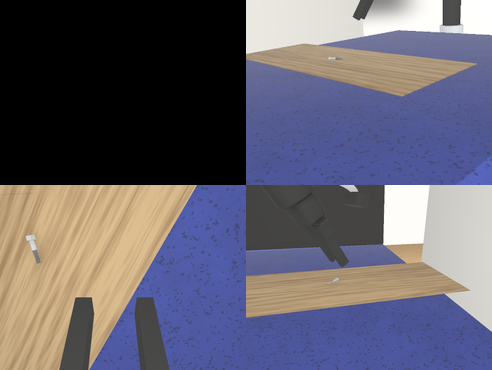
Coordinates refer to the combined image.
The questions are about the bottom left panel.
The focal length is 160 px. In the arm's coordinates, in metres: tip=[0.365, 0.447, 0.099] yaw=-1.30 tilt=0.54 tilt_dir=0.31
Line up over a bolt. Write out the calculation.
Bolt: pixel (34, 247)
Going straight down, the gripper lands at: (116, 278)
Offset right in the image ≈ -0.096 m
Offset up in the image ≈ 0.038 m
Image right, in the arm's axes = (cos(yaw), sin(yaw)) = (cos(-1.30), sin(-1.30)) = (0.267, -0.964)
Image up, in the arm's axes = (-sin(yaw), cos(yaw)) = (0.964, 0.267)
Move = offset right × image right + offset up × image up = -0.096 × (0.267, -0.964) + 0.038 × (0.964, 0.267) = (0.011, 0.103) m
Target = tip + move = (0.365, 0.447) + (0.011, 0.103) = (0.376, 0.550) m
Distance to move = √(0.011² + 0.103²) = 0.104 m
Lined up to begin with (within 0.02 m)? 0.104 ≥ 0.02, so no
